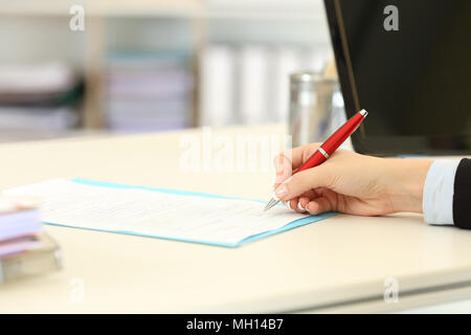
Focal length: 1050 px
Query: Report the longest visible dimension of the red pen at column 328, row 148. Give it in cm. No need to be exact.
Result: 14
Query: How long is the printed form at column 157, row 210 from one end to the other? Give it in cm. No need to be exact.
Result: 31
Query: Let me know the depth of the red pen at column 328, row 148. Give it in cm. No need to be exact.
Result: 105
